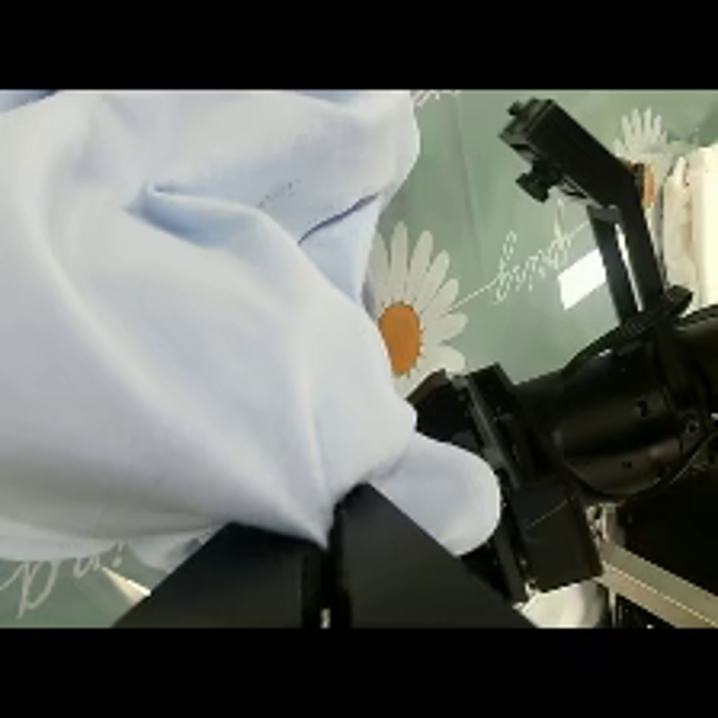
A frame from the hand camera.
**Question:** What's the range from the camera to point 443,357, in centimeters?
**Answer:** 43.8 cm

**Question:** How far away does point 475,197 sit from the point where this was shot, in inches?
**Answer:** 17.8 in

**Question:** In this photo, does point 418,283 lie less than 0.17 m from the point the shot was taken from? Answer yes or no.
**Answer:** no

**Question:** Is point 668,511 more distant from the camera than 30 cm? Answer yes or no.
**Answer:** yes

